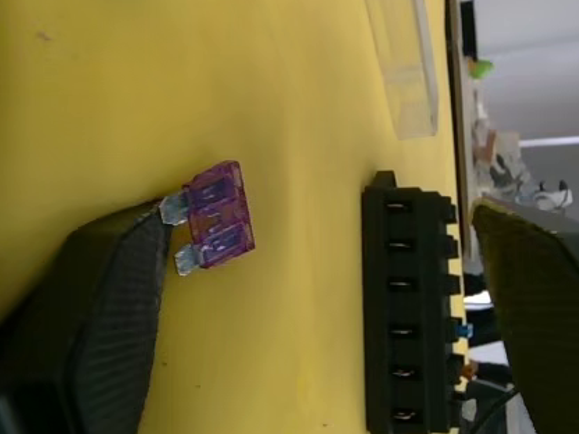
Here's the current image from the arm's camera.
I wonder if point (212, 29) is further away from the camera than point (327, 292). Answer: no
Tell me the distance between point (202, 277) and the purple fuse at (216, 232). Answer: 0.011 m
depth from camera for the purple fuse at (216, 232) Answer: 0.099 m
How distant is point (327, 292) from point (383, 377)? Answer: 0.050 m
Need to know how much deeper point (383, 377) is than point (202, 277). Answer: 0.098 m
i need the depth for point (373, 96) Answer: 0.252 m
